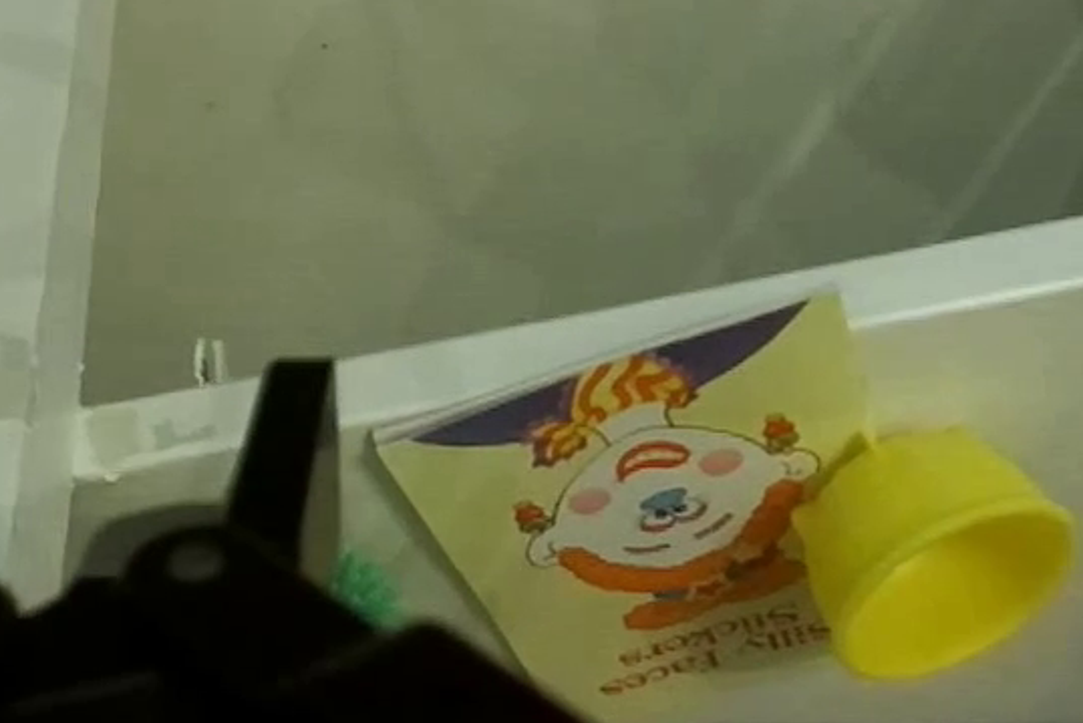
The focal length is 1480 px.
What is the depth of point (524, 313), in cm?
71.7
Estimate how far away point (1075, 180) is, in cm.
69.9
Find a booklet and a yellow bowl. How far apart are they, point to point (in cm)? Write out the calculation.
Booklet: pixel (657, 504), depth ≈ 34.4 cm
Yellow bowl: pixel (937, 550), depth ≈ 33.2 cm
Difference in the image plane ≈ 6.2 cm
Depth difference = 34.4 − 33.2 = 1.2 cm
Straight-line distance = √(difference in the image plane² + depth difference²) = √(6.2² + 1.2²) = 6.3 cm
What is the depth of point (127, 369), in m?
0.712
